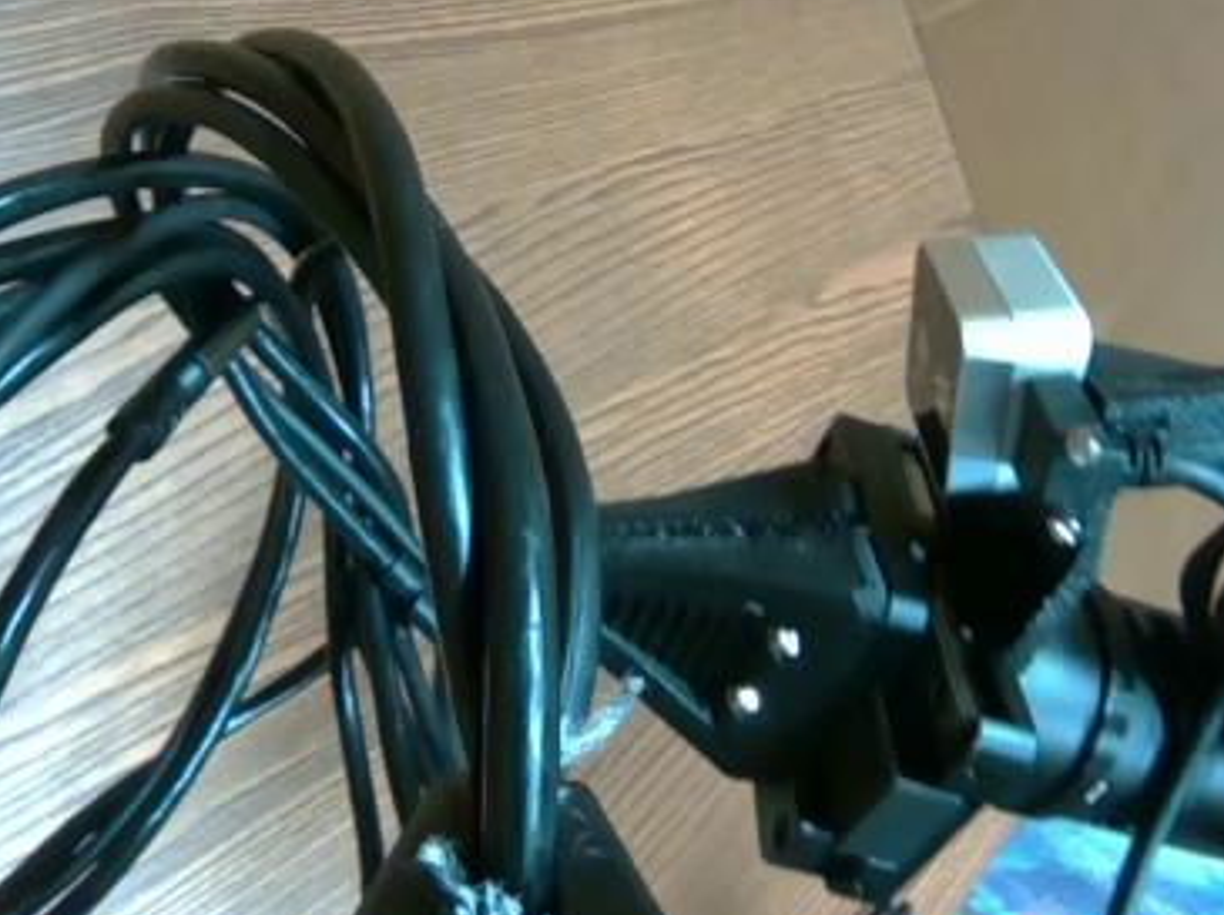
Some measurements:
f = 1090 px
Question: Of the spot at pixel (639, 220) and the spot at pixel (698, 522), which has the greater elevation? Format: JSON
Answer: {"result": "spot at pixel (698, 522)"}

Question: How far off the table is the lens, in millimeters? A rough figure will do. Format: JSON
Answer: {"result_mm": 430}

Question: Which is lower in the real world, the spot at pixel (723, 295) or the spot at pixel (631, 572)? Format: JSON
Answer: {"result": "spot at pixel (723, 295)"}

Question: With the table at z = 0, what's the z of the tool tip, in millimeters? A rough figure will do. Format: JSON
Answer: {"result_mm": 351}

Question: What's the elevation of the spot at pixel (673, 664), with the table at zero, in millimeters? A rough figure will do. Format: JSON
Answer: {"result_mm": 252}

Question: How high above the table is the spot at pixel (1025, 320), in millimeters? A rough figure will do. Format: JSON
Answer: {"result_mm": 338}

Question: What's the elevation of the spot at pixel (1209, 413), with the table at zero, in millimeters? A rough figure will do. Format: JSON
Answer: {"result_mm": 358}

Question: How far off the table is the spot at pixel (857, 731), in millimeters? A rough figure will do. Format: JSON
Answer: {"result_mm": 287}

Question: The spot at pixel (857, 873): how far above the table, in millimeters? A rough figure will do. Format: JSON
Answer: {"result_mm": 282}

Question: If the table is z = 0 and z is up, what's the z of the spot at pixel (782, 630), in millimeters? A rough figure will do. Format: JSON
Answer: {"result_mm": 281}

